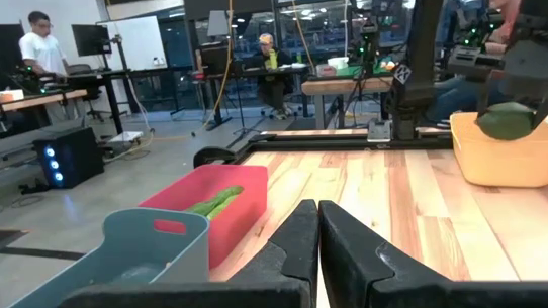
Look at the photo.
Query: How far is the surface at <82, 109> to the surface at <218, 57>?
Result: 5.1 ft
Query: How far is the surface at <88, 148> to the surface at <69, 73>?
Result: 3.5 ft
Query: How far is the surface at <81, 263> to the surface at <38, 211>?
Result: 9.2 ft
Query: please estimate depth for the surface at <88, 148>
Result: 10.4 ft
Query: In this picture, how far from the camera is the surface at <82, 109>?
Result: 11.7 ft
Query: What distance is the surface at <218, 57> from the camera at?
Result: 11.9 ft
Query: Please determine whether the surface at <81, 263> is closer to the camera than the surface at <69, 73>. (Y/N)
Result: Y
